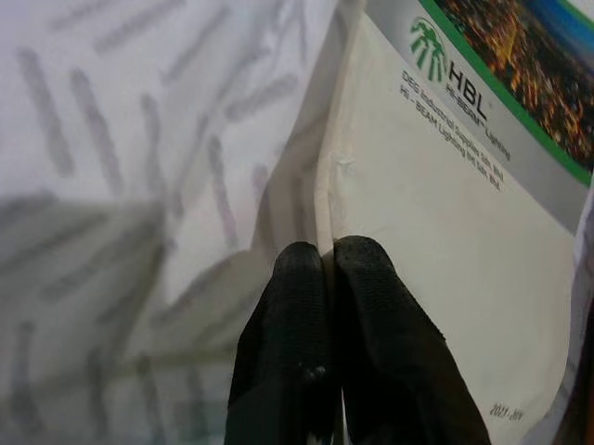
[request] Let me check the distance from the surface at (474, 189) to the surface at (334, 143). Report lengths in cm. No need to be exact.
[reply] 6
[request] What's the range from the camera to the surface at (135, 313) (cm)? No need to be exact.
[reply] 10
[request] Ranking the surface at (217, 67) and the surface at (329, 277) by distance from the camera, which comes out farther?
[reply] surface at (217, 67)
